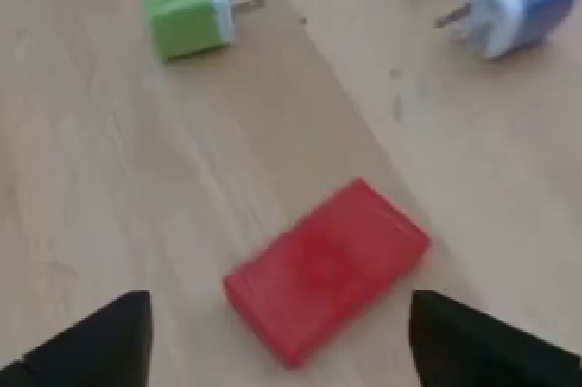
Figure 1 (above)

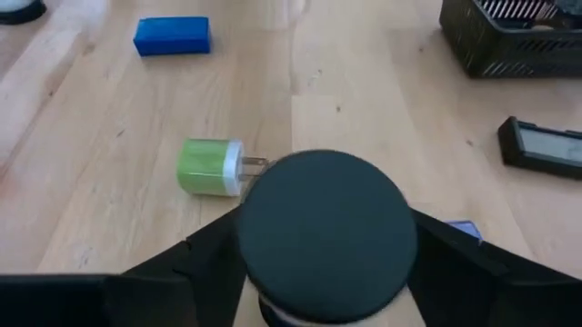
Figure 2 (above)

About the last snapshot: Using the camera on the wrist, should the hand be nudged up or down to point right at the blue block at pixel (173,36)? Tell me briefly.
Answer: Up, in its own frame.
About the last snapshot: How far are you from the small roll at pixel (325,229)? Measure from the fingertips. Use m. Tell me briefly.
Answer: About 0.037 m.
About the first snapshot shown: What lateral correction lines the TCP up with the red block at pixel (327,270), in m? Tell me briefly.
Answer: Probably 0.022 m to the right.
